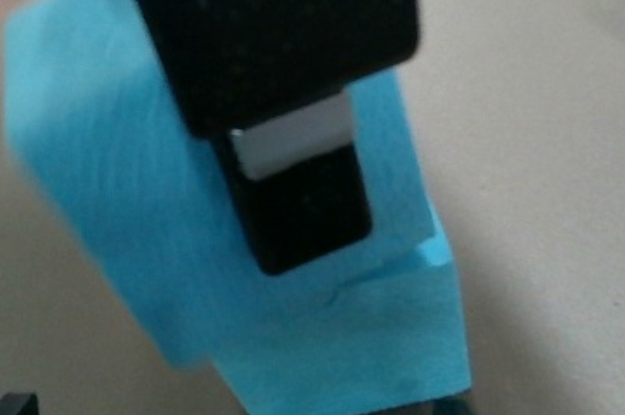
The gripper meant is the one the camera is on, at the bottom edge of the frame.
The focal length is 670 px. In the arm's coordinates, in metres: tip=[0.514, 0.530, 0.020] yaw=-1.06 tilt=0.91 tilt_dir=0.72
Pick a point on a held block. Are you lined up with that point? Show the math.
Held block: at (101, 175)
Spot straight below the gripper: (242, 412)
Gap right in the picture: about 0.005 m (measured parallel to the ground, though from here the point appears left of the landing spot)
Gap up in the picture: about 0.001 m
Picture right, in the arm's axes = (cos(yaw), sin(yaw)) = (cos(-1.06), sin(-1.06)) = (0.489, -0.872)
Picture up, in the arm's axes = (-sin(yaw), cos(yaw)) = (0.872, 0.489)
Move = gap right * picture right + gap up * picture up = 0.005 * (0.489, -0.872) + 0.001 * (0.872, 0.489) = (0.003, -0.004) m
Target = tip + move = (0.514, 0.530) + (0.003, -0.004) = (0.517, 0.526) m
Distance to move = sqrt(0.003^2 + (-0.004)^2) = 0.005 m
Lined up (within 0.02 m)? 0.005 < 0.02, so yes
